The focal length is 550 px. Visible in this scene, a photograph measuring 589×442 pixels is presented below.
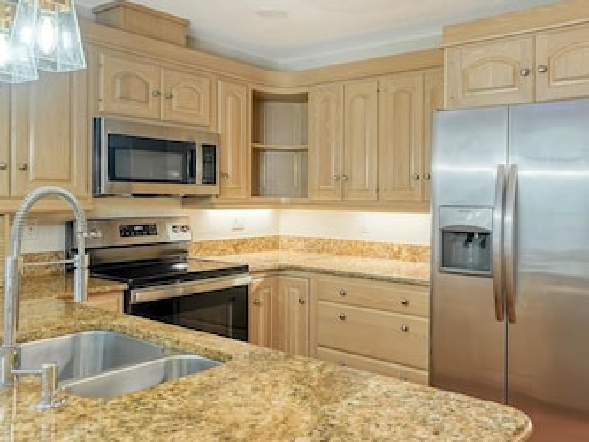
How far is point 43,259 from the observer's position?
323 centimetres

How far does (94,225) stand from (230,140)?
0.99 m

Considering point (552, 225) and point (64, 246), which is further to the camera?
point (64, 246)

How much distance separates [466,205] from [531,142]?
0.44 meters

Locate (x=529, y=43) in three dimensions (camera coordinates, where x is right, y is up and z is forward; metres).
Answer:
(1.11, 0.84, 2.43)

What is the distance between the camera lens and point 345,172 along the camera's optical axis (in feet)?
12.1

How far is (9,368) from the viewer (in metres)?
1.39

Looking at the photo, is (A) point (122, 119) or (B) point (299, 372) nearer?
(B) point (299, 372)

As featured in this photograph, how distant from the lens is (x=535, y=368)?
7.76 feet

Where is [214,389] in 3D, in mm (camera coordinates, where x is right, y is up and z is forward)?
(-173, -383, 1317)

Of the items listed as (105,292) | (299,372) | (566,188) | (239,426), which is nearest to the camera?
(239,426)

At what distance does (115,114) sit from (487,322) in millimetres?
2277

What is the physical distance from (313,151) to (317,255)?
0.82 metres

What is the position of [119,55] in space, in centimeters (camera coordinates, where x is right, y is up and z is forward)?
(-95, 92, 319)

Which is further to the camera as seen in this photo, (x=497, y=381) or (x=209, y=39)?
(x=209, y=39)

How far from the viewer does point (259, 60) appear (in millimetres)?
4292

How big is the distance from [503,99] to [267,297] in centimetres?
194

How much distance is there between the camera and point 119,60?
3.19 m

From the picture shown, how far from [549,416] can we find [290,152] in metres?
2.57

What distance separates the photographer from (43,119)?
2932mm

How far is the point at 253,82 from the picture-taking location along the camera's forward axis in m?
3.87

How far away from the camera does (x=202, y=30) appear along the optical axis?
3.71 m

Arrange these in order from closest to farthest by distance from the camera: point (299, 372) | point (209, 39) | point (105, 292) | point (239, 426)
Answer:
point (239, 426), point (299, 372), point (105, 292), point (209, 39)
